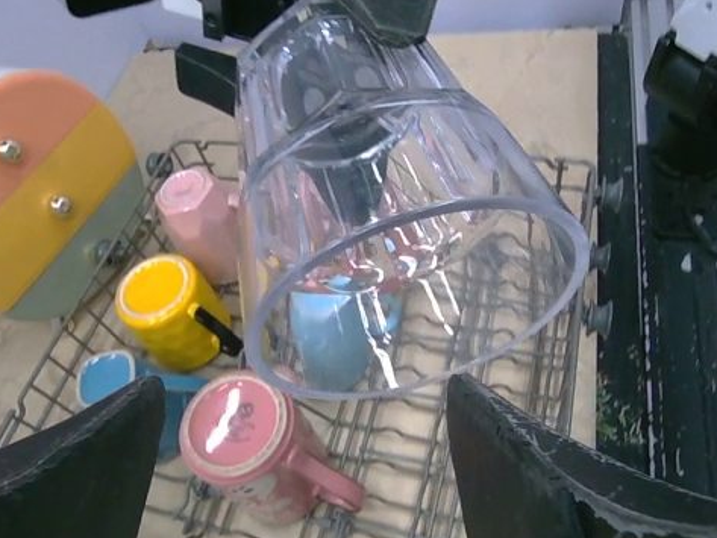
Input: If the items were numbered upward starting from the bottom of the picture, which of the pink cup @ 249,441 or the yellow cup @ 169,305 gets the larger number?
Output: the yellow cup
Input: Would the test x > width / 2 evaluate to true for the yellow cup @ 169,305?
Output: no
